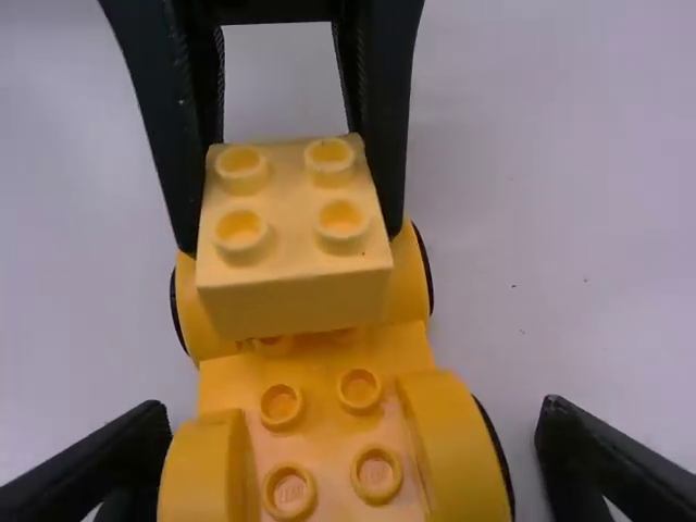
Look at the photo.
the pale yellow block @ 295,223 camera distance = 7.6 cm
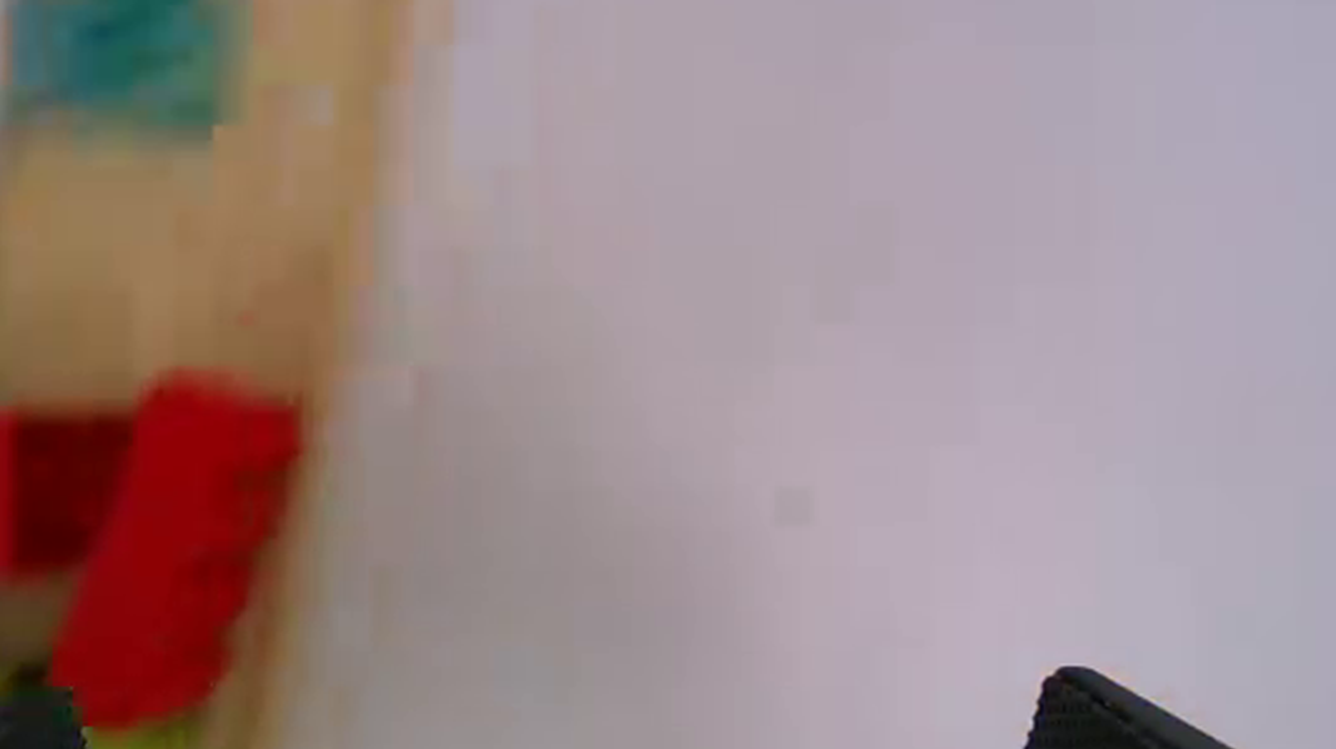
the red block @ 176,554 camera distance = 17.9 cm
